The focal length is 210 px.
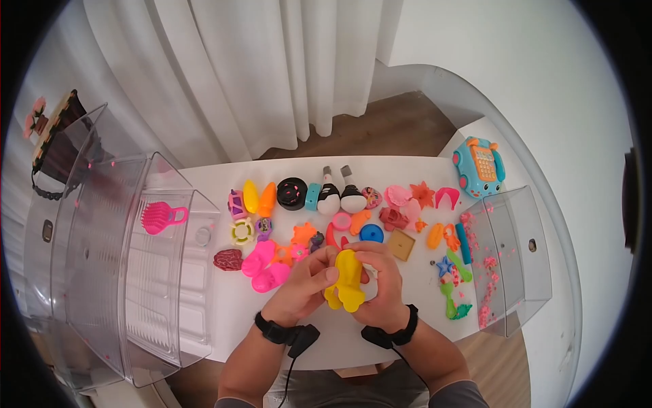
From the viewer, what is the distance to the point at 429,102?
4.672 feet

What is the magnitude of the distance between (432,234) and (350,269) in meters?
0.244

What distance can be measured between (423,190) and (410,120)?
1.166m

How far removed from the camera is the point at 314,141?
132.1cm

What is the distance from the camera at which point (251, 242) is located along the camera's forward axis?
0.407 m

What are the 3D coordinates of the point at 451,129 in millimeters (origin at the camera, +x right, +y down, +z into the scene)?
(1055, -575, 1375)

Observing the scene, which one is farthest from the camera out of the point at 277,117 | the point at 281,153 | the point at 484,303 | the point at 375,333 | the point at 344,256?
the point at 281,153

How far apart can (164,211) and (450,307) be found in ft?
1.985

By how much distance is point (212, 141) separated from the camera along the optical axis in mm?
711

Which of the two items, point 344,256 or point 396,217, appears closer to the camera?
point 344,256

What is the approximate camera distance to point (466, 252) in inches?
15.59

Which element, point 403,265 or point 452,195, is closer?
point 403,265

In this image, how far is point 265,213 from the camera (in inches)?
16.77

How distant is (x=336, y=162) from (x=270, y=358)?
43.8 centimetres

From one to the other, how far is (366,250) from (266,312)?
18.9 centimetres

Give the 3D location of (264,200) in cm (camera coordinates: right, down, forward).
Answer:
(-11.8, -0.2, 43.1)

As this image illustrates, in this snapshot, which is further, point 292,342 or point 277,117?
point 277,117

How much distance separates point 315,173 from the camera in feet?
1.526

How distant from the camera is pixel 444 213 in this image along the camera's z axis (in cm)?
44.3

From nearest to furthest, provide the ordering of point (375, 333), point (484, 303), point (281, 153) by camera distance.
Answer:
1. point (375, 333)
2. point (484, 303)
3. point (281, 153)

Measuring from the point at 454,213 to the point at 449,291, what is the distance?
0.632 ft

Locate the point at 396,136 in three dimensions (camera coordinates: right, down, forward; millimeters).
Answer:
(528, -451, 1347)

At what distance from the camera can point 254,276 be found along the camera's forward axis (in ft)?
1.266
